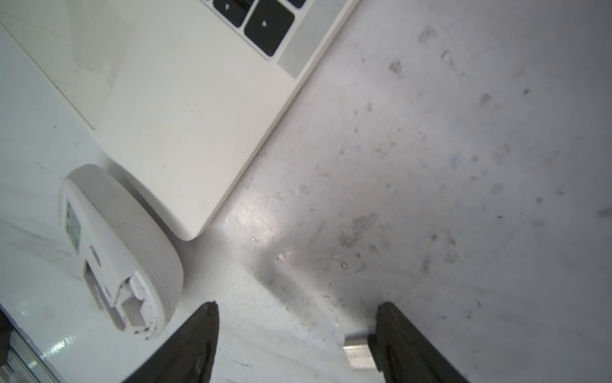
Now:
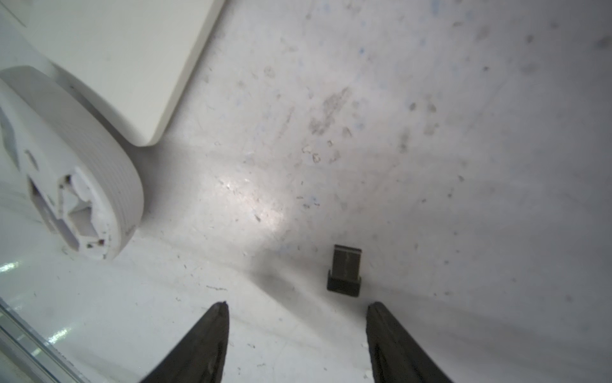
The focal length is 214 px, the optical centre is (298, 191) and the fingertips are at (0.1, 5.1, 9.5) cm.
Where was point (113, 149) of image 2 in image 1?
[163, 244]
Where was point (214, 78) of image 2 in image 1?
[254, 186]
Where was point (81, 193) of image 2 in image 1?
[137, 292]
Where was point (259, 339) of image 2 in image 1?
out of view
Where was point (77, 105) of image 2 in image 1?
[134, 202]
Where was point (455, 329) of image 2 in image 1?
out of view
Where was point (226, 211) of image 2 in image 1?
[257, 297]
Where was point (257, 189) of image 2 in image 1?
[287, 283]
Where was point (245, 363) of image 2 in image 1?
out of view
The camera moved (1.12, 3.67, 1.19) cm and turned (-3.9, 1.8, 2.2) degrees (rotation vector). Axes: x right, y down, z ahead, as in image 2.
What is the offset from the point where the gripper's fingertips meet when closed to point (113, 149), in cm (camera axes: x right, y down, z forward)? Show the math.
Same point in image 1: (163, 244)
Lens distortion: small, but non-square pixels can throw off triangulation
Depth by eye ≈ 9.5 cm
Right of the camera ≈ -8.2 cm
Down from the camera ≈ -1.7 cm
Offset = (right, down, depth) - fingertips = (-8.2, -1.7, 9.5) - (0.1, 5.1, 9.5) = (-8.3, -6.8, 0.0) cm
Would closing now pinch that exact spot? no
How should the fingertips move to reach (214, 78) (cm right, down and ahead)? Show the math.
Same point in image 1: (254, 186)
Lens distortion: small
Without the rotation = (254, 186) rotated by (3.9, -1.8, -2.2) degrees = (246, 173)
Shift in y = 173 - 78 = 95 px
Pixels from centre = 173 - 191 = -18 px
Depth = (focal length × move down - pixels from centre × move ahead) / shift = (214 × 3.67 - (-18) × 1.19) / 95 = (785.38 - (-21.42)) / 95 = 806.8 / 95 = 8.5 cm
Right of the camera ≈ -3.3 cm
Down from the camera ≈ -4.2 cm
Offset = (right, down, depth) - fingertips = (-3.3, -4.2, 8.5) - (0.1, 5.1, 9.5) = (-3.4, -9.3, -1.0) cm
Would closing now pinch that exact spot? no
